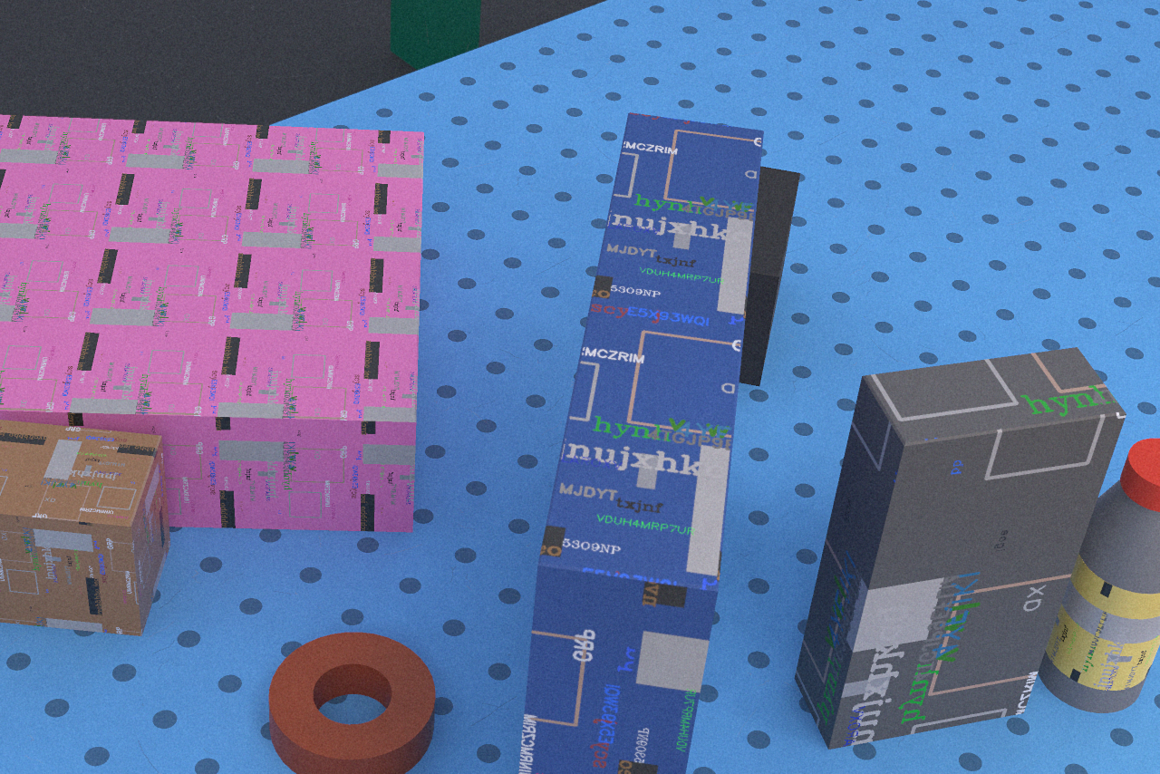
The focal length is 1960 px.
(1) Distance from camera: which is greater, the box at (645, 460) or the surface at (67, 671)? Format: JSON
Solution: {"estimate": "surface at (67, 671)"}
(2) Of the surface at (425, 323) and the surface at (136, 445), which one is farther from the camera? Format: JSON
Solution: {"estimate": "surface at (425, 323)"}
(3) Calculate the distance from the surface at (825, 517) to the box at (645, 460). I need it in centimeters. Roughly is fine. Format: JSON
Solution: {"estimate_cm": 29}
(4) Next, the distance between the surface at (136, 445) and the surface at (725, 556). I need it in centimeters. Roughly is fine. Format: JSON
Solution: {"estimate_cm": 27}
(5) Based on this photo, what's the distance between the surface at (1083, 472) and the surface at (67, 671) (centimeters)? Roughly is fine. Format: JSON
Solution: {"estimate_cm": 42}
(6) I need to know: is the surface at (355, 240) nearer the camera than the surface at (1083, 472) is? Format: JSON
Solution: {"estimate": false}
